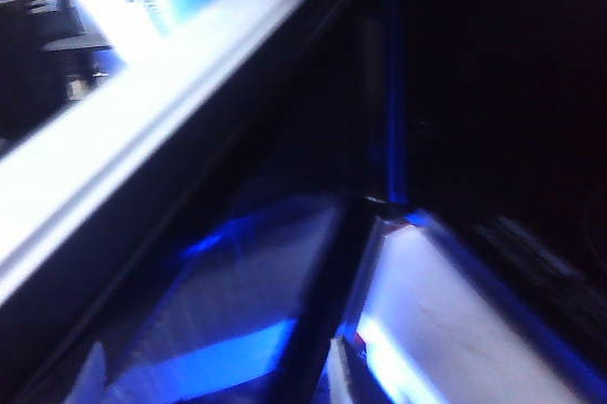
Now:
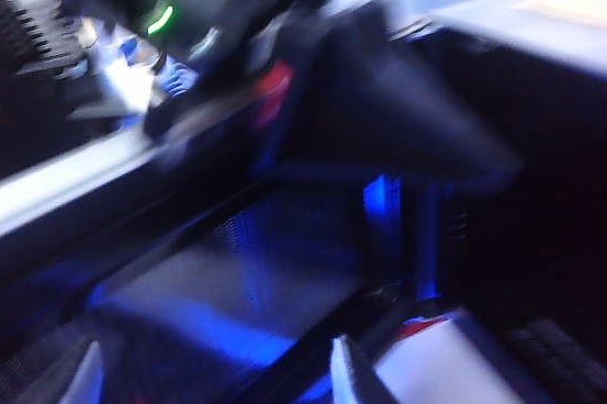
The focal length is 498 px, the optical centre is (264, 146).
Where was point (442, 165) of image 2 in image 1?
moved
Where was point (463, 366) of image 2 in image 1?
[423, 261]
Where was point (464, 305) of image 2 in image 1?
[424, 207]
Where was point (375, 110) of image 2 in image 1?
moved
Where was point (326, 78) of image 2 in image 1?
moved
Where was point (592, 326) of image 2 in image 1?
[549, 222]
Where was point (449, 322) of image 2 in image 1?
[412, 223]
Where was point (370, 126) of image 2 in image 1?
moved
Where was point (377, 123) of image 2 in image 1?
moved
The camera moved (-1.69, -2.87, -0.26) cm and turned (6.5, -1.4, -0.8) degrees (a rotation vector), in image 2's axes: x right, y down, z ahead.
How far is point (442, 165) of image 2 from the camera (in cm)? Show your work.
In image 1: it moved, so can't triangulate
Depth by eye ≈ 18.1 cm
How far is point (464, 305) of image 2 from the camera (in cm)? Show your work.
In image 1: (424, 207)
Lens distortion: small
With the camera's turn undone = (424, 207) rotated by (-6.5, 1.4, 0.8) degrees = (440, 269)
Shift in y = 269 − 305 = -36 px
Pixels from centre = 269 − 146 = 123 px
Depth = (focal length × move down − pixels from centre × move ahead) ÷ shift = (498 × (-2.87) − 123 × (-0.26)) ÷ (-36) = (-1429.26 − (-31.98)) ÷ (-36) = -1397.28 ÷ (-36) = 38.8 cm
